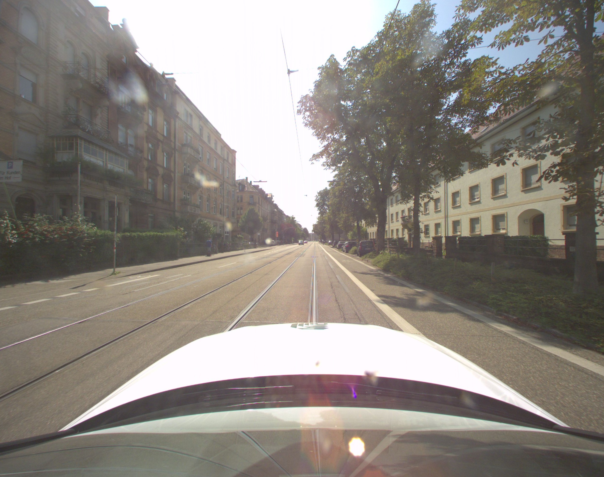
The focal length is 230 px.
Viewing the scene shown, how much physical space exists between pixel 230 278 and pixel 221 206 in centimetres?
3546

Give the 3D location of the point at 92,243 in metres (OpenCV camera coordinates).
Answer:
(-10.49, 0.29, 11.08)

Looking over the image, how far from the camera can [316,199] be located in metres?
57.5

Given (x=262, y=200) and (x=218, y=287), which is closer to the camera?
(x=218, y=287)

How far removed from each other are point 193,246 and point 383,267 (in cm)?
1792

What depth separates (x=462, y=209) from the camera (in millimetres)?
22809

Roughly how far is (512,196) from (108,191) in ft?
98.2

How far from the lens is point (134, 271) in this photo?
11.3 m

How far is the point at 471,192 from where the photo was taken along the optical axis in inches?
848

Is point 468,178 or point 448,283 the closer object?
point 448,283

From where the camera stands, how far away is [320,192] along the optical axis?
55940mm

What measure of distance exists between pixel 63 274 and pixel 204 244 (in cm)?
1472

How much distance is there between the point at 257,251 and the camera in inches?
1306

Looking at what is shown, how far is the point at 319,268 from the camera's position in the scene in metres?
12.3

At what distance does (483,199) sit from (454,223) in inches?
186

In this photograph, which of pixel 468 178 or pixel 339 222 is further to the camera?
pixel 339 222

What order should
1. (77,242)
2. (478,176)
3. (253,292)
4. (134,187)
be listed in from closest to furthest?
(253,292)
(77,242)
(134,187)
(478,176)

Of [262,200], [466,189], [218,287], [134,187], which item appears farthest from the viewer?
[262,200]

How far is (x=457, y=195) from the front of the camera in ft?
78.2

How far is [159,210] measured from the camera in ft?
82.3

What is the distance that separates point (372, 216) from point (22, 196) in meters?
25.3

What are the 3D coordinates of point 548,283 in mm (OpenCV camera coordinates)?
(5598, 1057, 5219)

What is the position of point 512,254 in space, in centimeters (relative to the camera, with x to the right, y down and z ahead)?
(1098, 93, 1205)
